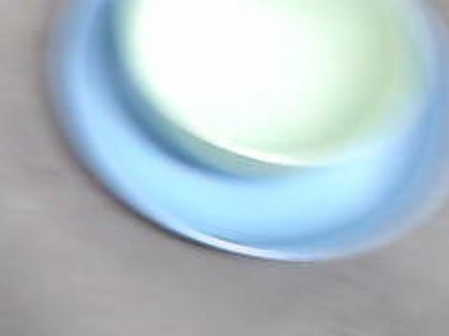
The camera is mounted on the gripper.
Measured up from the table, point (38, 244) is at 0.000 m.
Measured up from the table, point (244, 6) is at 0.015 m.
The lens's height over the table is 0.361 m.
